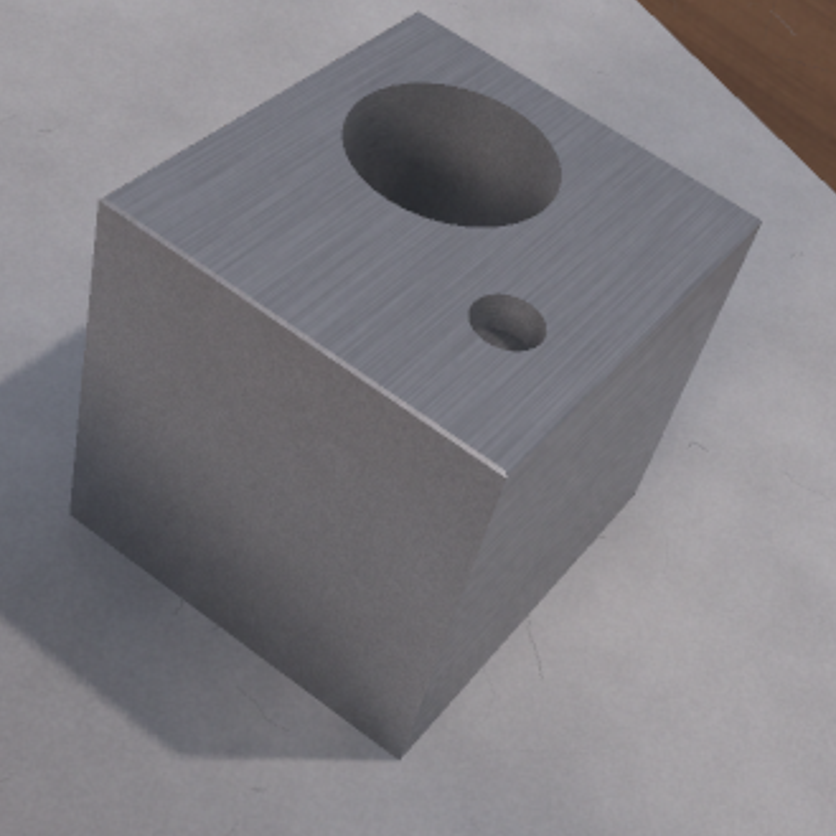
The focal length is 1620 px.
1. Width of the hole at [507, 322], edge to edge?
11 mm
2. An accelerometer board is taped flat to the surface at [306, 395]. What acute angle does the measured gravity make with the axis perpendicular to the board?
90 deg
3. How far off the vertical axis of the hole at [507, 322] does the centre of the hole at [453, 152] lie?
36 mm
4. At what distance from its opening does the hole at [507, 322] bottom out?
7 mm
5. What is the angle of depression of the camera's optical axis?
46 deg
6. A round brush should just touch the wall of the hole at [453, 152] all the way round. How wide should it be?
34 mm
